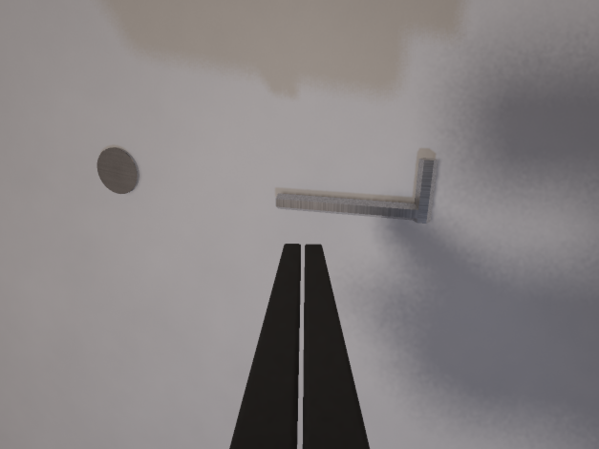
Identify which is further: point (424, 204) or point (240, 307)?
point (240, 307)

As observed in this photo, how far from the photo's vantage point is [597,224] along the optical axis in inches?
5.93

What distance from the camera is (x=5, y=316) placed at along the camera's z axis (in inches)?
10.41

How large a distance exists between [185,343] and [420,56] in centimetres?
19.7

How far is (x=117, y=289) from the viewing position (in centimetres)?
22.9

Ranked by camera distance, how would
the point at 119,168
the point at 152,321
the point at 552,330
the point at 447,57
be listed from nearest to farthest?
1. the point at 447,57
2. the point at 552,330
3. the point at 119,168
4. the point at 152,321

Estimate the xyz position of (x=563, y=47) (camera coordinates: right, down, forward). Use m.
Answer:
(0.095, -0.064, 0.136)

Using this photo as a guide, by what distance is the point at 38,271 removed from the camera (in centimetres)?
24.2

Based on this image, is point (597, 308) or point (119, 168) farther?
point (119, 168)

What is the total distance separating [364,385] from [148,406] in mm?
150

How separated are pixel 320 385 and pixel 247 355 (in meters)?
0.167

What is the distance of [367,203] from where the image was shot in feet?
0.550

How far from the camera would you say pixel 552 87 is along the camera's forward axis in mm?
141

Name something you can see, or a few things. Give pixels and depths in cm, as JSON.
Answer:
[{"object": "coin", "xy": [117, 170], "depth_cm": 20.1}, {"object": "hex key", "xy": [374, 207], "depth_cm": 16.6}]

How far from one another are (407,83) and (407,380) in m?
0.145

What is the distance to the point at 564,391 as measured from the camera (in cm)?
17.5

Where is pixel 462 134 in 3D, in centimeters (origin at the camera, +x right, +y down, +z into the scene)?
(6.7, -3.7, 15.4)

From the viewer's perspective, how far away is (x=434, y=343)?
18.5cm
